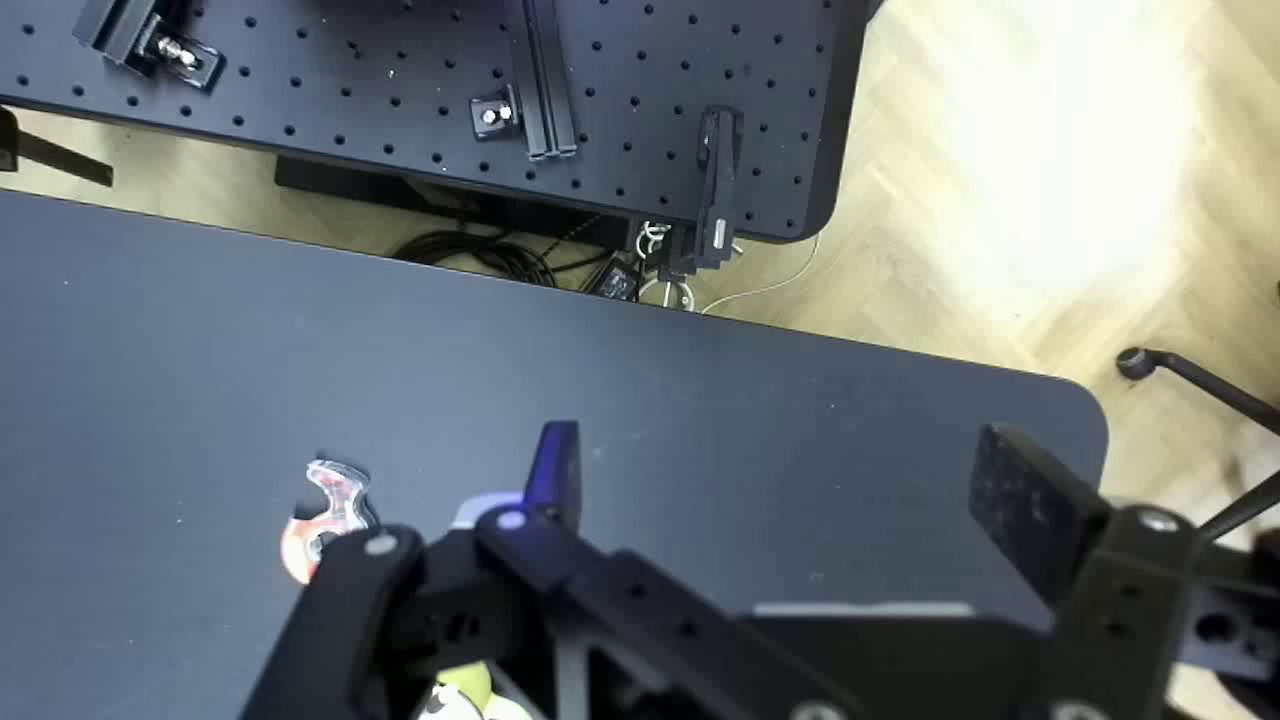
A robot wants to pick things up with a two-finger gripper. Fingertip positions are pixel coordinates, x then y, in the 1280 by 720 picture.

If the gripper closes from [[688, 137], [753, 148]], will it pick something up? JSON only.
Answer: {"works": true}

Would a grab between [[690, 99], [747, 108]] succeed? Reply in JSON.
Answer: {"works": false, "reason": "slips"}

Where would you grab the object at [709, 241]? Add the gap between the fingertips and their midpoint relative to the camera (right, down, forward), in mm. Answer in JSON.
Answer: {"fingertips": [[684, 185], [741, 190]], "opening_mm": 40, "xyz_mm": [48, -121, 506]}

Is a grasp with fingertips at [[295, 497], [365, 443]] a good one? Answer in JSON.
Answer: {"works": true}

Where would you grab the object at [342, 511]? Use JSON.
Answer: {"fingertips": [[276, 559], [370, 476]]}

